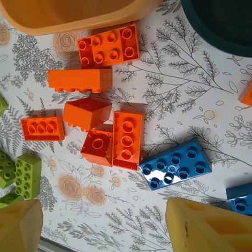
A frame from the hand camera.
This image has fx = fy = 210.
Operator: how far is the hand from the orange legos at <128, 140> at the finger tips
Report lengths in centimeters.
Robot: The gap from the gripper tips to the orange legos at <128, 140> is around 14.3 cm.
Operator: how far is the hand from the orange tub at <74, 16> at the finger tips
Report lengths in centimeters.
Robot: The gap from the gripper tips to the orange tub at <74, 16> is around 20.5 cm.
